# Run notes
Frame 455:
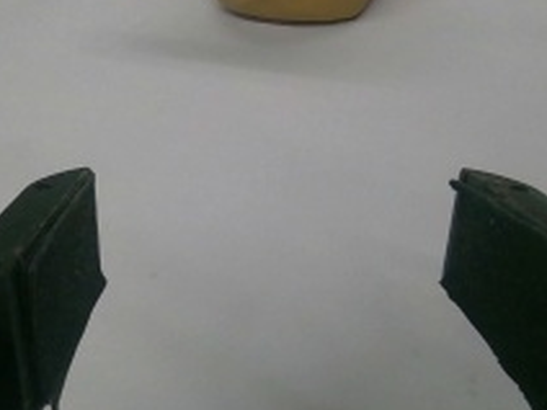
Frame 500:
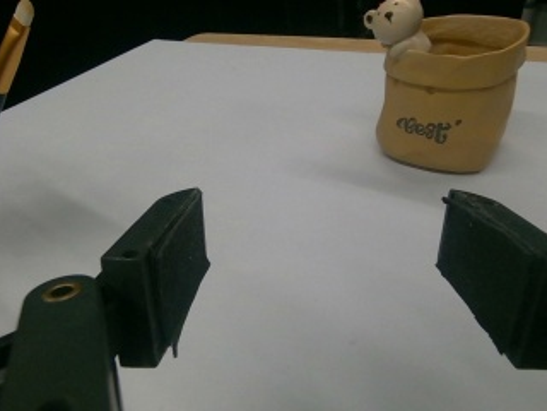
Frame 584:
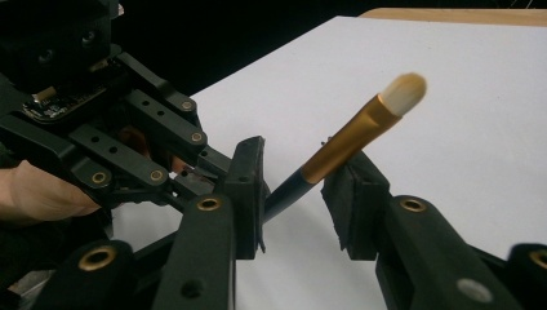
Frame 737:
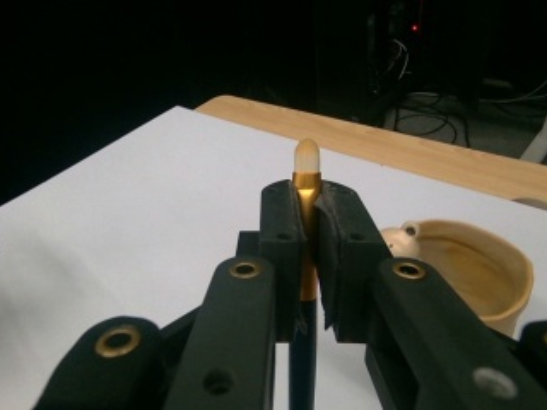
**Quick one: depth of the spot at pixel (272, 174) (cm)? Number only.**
44.3

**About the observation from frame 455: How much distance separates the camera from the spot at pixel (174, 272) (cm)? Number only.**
16.8

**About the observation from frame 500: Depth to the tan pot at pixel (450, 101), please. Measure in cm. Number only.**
20.1

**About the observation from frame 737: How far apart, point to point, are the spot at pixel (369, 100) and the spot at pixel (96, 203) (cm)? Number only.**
148.2

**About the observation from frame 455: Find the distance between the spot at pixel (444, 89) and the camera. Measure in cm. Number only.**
20.3

